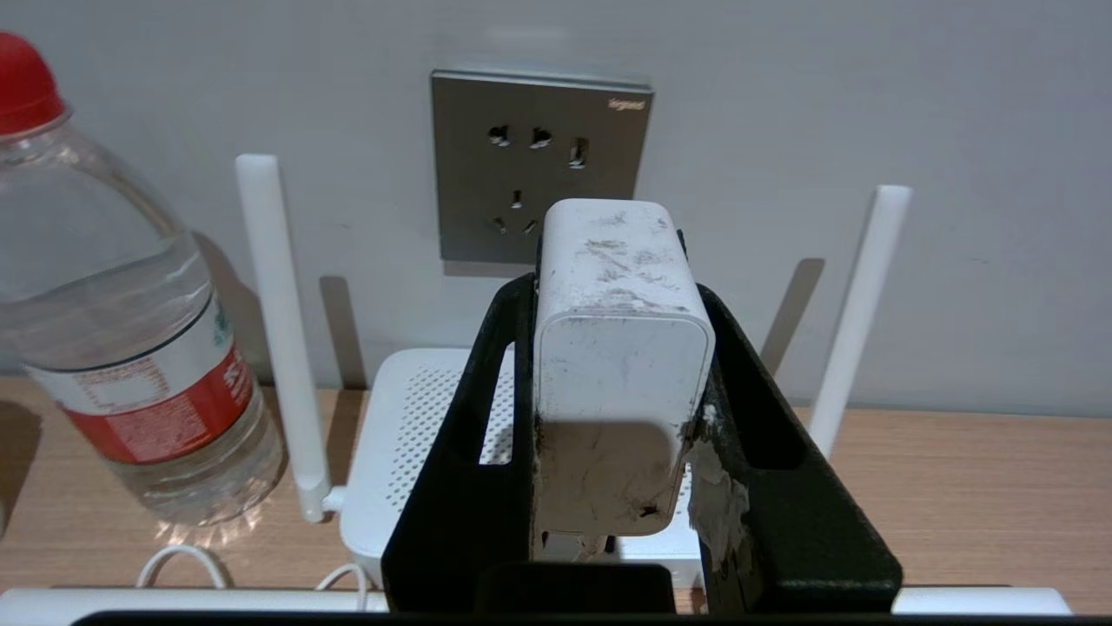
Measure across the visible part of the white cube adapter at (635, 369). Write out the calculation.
Actual size ≈ 3.1 cm
Opposite edges: (534, 363), (708, 375)
Size in pixels = √((708 − 534)² + (375 − 363)²) = 174 px
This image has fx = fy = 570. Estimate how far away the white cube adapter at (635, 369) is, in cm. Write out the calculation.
Depth = focal length × actual size ÷ size in pixels = 570 × 3.1 ÷ 174 = 10.2 cm
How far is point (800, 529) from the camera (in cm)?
7.4
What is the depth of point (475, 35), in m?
0.214
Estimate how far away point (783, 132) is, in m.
0.241
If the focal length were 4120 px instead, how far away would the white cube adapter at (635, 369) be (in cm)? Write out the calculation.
Depth = focal length × actual size ÷ size in pixels = 4120 × 3.1 ÷ 174 = 73.4 cm
